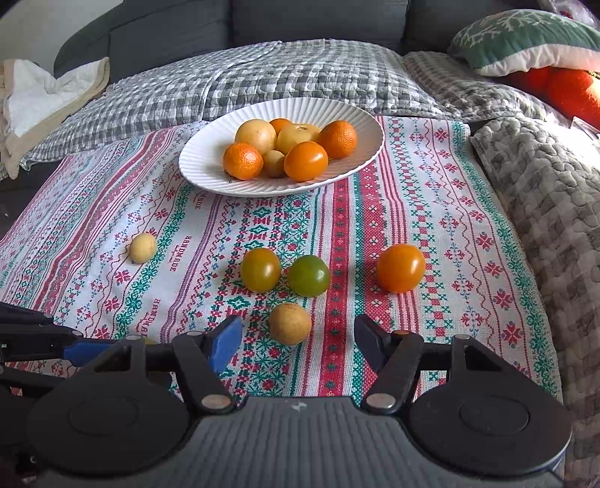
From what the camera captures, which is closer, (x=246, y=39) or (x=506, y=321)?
(x=506, y=321)

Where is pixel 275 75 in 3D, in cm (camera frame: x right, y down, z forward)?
(-3.6, -28.6, 37.8)

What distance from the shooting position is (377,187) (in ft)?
0.831

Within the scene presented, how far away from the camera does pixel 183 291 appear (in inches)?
7.96

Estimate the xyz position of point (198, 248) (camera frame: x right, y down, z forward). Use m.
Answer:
(-0.085, -0.006, 0.231)

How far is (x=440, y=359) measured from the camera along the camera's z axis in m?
0.082

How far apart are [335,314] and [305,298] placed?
0.078 feet

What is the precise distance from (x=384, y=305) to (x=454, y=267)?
2.70 inches

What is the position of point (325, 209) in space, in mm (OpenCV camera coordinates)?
(23, -38, 232)

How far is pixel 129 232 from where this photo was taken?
9.88 inches

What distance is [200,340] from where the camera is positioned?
0.095m

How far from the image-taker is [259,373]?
0.521ft

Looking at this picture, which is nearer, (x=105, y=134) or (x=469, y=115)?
(x=469, y=115)

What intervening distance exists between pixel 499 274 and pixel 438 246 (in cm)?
5.7

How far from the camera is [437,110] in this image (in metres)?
0.300

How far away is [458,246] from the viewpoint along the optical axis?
0.199m

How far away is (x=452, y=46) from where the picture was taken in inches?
19.39

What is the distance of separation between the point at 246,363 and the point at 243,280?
57 millimetres

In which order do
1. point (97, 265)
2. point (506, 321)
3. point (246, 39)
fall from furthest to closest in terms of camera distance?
point (246, 39)
point (97, 265)
point (506, 321)

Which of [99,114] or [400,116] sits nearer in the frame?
[400,116]

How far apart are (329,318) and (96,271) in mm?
219

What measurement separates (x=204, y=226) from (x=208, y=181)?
0.042 meters

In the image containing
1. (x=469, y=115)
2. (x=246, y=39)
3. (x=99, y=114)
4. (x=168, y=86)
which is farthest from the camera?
(x=246, y=39)
